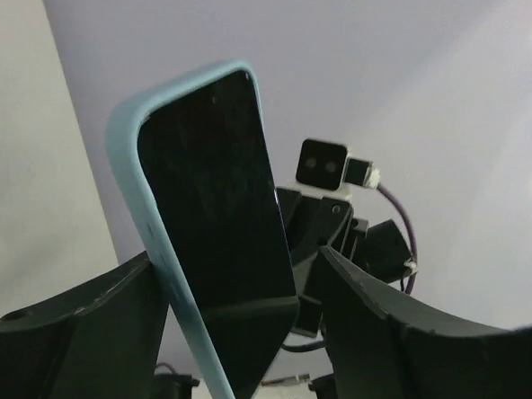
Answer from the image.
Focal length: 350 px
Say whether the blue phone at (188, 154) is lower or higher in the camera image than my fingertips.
higher
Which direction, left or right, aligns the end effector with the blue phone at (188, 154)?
left
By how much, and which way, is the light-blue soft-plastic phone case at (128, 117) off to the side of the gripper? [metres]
left: 0.030
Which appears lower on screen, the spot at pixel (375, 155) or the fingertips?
the fingertips
